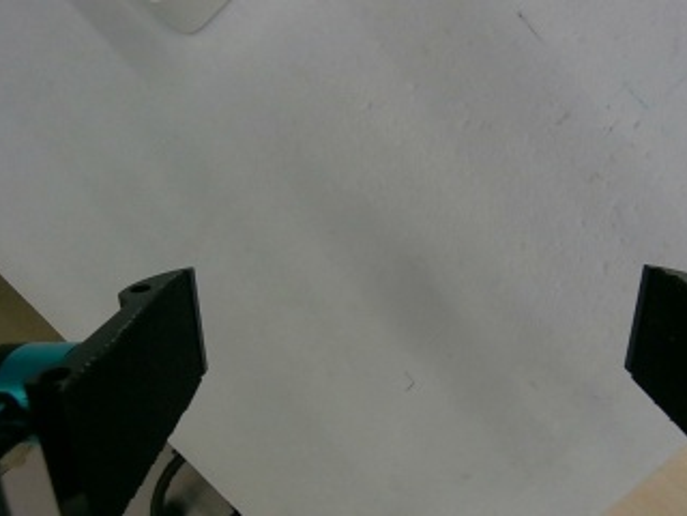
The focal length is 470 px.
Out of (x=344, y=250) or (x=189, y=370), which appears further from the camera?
(x=344, y=250)

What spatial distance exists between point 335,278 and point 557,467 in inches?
5.06

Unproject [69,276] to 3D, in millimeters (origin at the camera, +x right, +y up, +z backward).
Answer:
(-121, -8, -210)

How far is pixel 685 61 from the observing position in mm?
181

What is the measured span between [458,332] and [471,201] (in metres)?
0.056

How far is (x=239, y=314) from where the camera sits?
8.10 inches

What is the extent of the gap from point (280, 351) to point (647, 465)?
0.169 m

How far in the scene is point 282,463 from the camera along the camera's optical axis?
0.692ft

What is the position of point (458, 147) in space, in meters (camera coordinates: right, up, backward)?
(0.048, 0.046, -0.191)

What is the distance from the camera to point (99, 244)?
207mm

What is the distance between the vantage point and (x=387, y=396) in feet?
0.669

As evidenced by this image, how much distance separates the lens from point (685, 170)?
185 mm

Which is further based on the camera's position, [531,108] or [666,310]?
[531,108]

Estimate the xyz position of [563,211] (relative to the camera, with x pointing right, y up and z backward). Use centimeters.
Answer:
(9.2, 1.9, -19.0)

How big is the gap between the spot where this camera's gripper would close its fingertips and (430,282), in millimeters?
89

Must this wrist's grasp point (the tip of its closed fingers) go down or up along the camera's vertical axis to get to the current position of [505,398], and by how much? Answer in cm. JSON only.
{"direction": "down", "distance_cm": 5.3}

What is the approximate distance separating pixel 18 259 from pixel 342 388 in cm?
15.4

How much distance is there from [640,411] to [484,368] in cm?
7.1

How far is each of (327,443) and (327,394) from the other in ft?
0.075

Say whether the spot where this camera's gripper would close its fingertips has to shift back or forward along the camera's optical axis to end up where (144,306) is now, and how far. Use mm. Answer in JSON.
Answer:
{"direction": "back", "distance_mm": 29}

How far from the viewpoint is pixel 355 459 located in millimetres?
208

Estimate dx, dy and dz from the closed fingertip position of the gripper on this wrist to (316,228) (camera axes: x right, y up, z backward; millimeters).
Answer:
(-25, 21, -87)

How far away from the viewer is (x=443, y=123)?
19.1 centimetres

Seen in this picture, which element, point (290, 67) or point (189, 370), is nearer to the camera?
point (189, 370)

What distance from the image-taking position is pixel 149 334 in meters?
0.083
